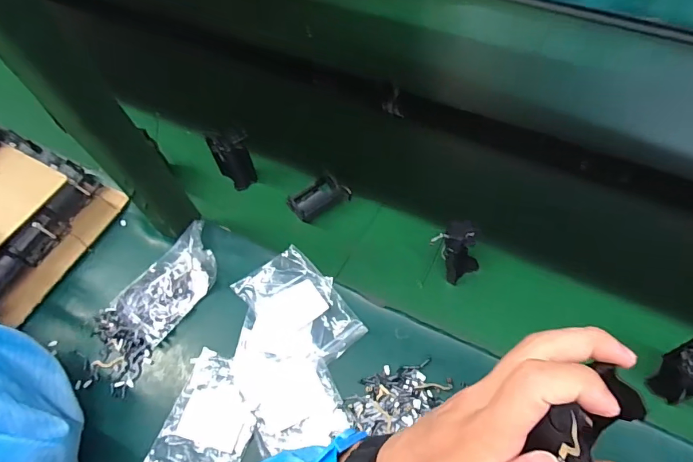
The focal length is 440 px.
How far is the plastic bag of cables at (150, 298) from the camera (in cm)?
53.8
